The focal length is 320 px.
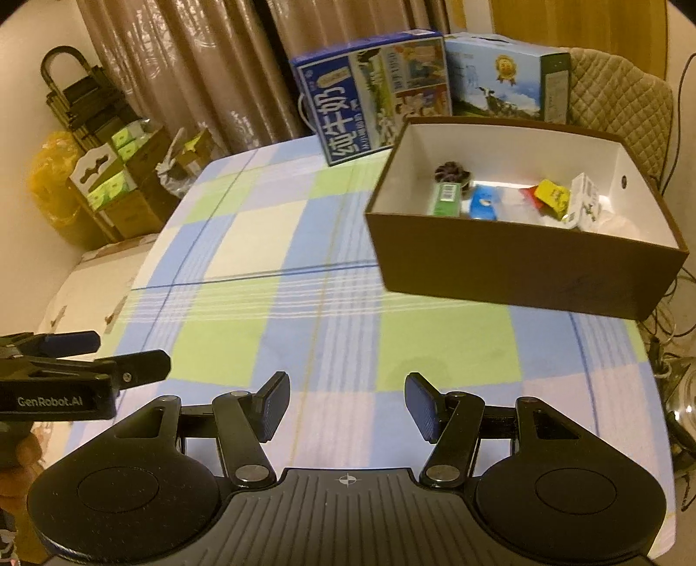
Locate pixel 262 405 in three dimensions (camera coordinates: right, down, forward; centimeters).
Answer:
(-2.7, 3.3, 9.7)

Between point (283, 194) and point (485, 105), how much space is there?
17.28 inches

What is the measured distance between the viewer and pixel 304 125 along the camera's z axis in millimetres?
1553

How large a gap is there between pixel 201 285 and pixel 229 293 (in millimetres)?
70

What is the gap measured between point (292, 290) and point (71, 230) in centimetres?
162.9

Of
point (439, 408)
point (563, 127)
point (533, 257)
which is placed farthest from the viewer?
point (563, 127)

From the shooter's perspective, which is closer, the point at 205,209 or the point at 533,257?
the point at 533,257

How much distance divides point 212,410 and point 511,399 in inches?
11.06

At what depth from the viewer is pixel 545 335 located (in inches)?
11.93

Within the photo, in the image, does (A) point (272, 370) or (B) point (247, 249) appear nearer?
(A) point (272, 370)

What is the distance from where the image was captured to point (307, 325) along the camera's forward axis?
39.2cm

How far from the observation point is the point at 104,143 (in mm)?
1307

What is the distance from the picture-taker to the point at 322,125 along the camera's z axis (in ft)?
1.775

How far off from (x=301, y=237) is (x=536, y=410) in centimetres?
45.8

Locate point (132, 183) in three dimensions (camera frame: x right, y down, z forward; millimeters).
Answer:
(-857, -466, 1033)

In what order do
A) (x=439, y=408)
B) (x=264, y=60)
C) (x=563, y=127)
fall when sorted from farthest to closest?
1. (x=264, y=60)
2. (x=563, y=127)
3. (x=439, y=408)

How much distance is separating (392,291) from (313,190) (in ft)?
0.950

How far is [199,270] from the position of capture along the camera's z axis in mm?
517

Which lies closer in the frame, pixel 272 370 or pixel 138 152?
pixel 272 370

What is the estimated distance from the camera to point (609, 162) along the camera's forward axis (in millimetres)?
343

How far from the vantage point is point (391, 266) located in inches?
13.95

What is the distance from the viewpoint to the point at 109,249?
50.47 inches

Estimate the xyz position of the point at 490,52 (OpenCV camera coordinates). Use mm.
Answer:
(254, -441, 412)
